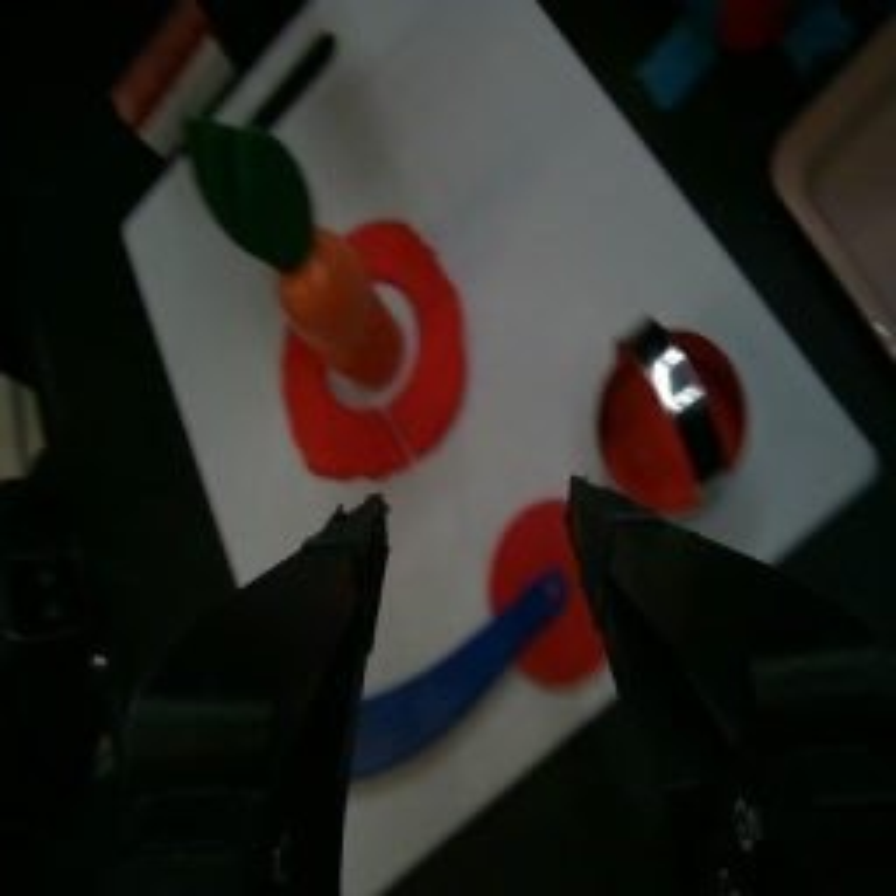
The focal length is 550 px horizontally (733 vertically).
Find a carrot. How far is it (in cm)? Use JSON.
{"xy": [334, 299], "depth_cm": 24.0}
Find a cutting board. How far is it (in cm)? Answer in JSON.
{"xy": [666, 250], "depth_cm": 25.9}
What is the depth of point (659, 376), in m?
0.177
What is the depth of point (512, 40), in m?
0.313
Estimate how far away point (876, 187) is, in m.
0.229
